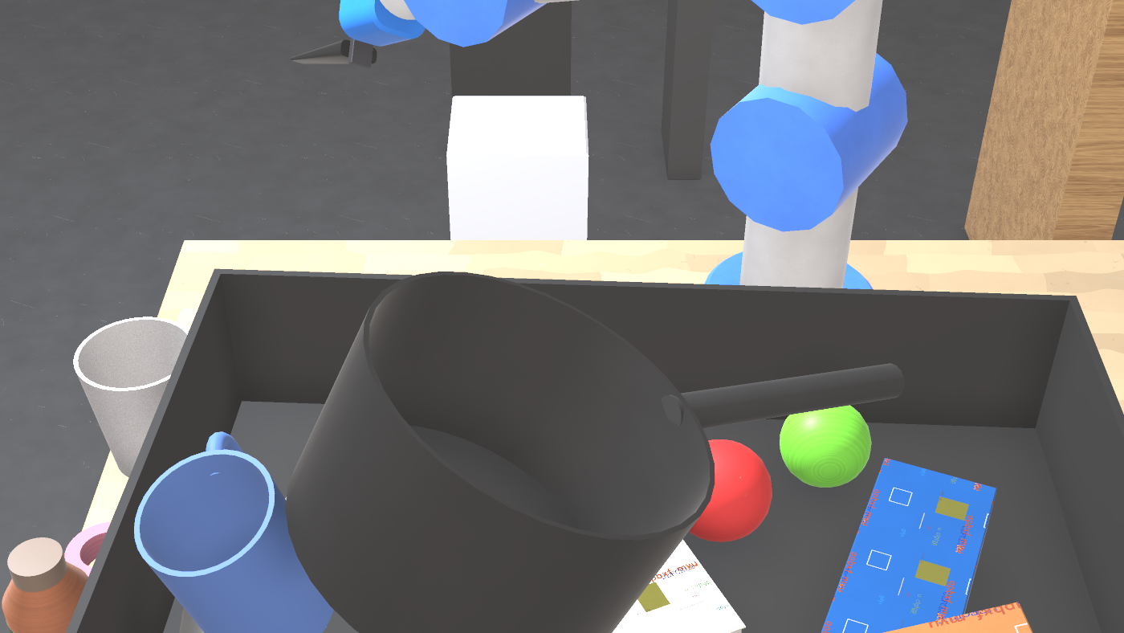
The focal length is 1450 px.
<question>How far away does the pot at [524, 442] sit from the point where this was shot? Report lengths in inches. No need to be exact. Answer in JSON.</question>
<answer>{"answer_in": 34}</answer>
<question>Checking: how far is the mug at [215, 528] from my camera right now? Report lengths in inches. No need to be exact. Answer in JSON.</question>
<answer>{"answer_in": 32}</answer>
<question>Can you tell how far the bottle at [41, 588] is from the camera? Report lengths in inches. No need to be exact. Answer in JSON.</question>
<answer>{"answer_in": 32}</answer>
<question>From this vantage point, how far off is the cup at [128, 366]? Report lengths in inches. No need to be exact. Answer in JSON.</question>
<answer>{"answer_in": 41}</answer>
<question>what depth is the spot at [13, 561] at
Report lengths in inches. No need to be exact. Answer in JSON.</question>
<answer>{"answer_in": 32}</answer>
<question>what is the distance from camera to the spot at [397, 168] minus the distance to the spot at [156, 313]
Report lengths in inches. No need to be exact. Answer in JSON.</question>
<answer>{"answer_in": 15}</answer>
